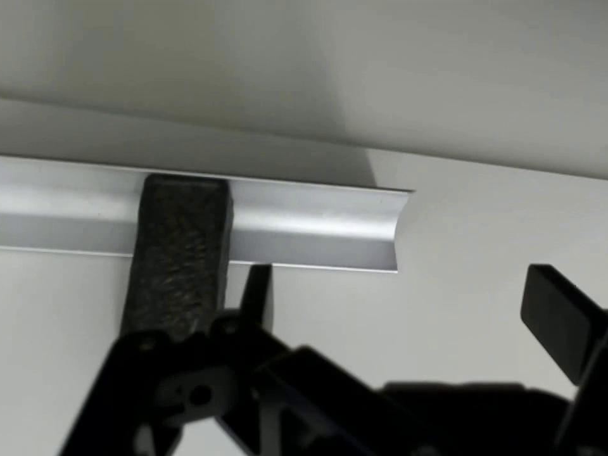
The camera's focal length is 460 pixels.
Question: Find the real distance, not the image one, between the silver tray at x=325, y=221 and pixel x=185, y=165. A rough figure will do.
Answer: ~12 cm

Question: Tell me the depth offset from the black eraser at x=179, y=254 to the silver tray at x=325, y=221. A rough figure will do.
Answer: ~6 cm

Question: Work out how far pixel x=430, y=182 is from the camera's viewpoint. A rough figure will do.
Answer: ~38 cm

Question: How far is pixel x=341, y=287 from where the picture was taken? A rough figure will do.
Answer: ~31 cm

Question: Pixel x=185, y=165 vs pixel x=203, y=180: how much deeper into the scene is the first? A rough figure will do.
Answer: ~8 cm

